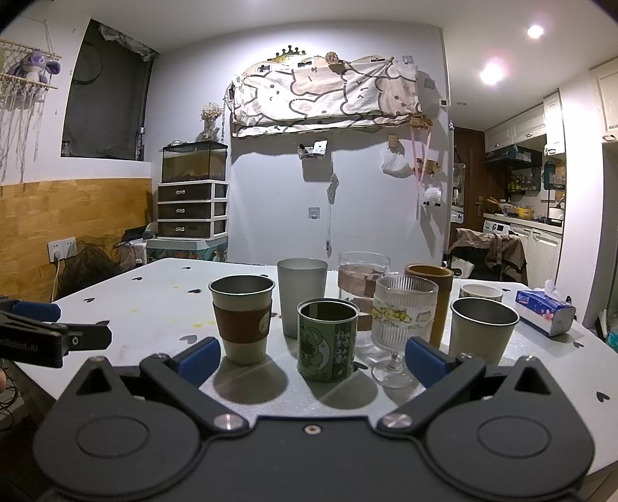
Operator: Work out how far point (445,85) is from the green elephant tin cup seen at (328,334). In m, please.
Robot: ~1.39 m
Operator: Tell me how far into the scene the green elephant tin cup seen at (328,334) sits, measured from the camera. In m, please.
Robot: ~0.30 m
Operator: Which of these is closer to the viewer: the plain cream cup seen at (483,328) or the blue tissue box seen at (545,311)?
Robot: the plain cream cup
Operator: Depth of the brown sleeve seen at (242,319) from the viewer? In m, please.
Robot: ~0.32 m
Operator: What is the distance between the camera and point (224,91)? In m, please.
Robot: ~1.28 m
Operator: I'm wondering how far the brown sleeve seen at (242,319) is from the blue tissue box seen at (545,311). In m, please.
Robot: ~0.50 m
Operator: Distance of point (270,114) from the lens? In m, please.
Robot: ~1.24 m
